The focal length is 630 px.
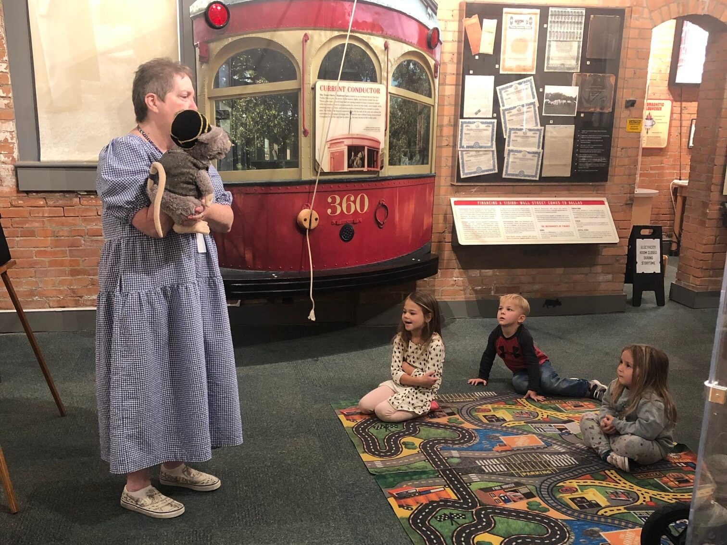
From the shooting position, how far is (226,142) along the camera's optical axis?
2.06 m

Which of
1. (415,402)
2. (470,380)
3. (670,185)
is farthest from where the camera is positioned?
(670,185)

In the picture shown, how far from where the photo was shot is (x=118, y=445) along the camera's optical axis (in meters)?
2.12

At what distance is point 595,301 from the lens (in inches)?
210

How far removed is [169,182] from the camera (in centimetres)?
195

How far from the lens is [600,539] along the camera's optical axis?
2.22 m

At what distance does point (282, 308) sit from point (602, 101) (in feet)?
9.93

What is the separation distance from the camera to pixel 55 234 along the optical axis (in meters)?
4.38

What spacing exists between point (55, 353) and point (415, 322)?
2496 mm

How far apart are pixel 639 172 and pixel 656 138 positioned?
0.44 meters

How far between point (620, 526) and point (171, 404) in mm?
1698

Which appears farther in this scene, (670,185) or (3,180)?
(670,185)

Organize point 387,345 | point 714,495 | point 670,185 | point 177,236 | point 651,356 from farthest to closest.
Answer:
point 670,185 → point 387,345 → point 651,356 → point 177,236 → point 714,495

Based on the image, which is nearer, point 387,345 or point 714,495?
point 714,495

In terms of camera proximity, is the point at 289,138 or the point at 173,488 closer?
the point at 173,488

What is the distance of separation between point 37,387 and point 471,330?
2967mm

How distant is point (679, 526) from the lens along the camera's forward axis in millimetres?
2125

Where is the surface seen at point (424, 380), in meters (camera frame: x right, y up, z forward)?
(0.30, -0.53, 3.07)

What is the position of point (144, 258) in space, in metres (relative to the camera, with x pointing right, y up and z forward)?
(-0.74, 0.05, 2.11)

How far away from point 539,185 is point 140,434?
12.7 ft

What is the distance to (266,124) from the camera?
11.8ft

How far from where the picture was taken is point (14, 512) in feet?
7.67

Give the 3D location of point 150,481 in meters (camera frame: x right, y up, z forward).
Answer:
(-0.85, -0.84, 2.50)
